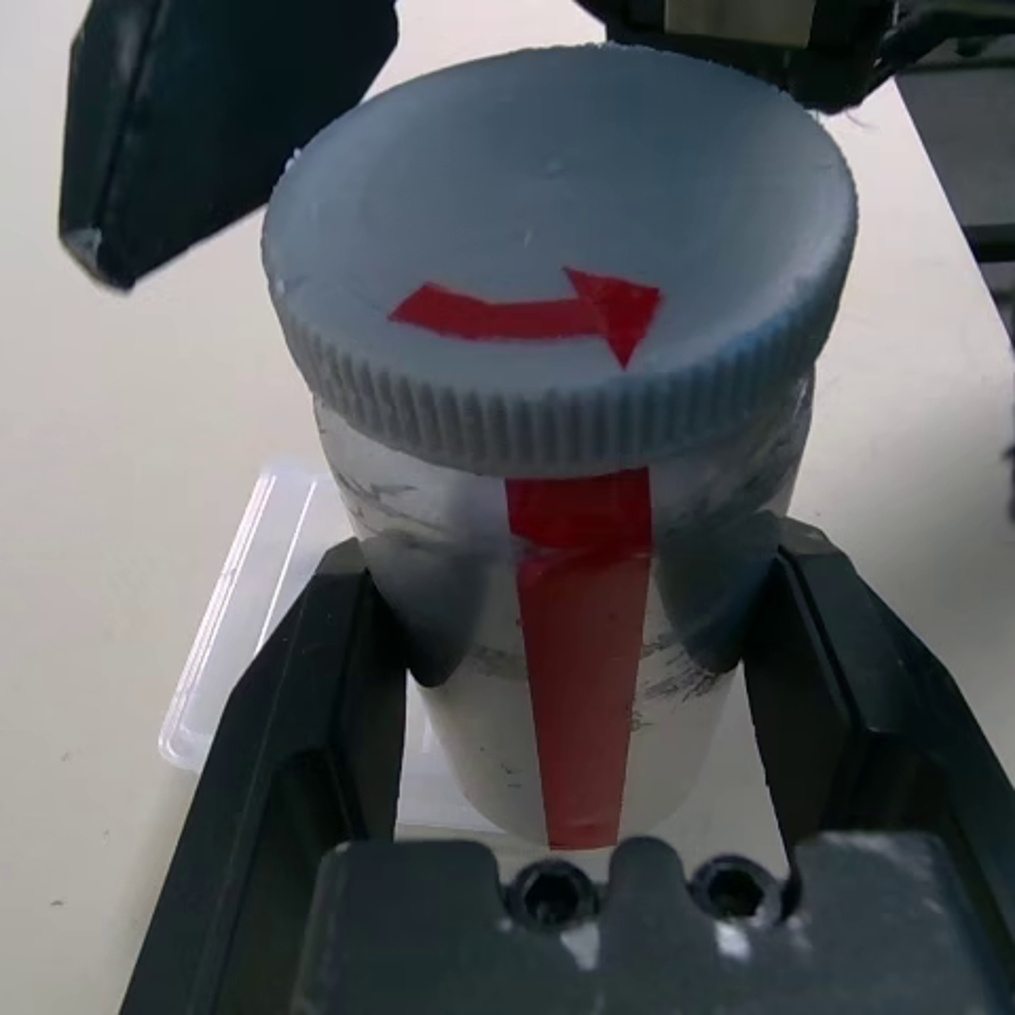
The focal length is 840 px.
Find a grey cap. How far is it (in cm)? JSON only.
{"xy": [552, 263], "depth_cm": 6.6}
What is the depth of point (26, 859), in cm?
20.8
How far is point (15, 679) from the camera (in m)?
0.241
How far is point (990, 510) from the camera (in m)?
0.280
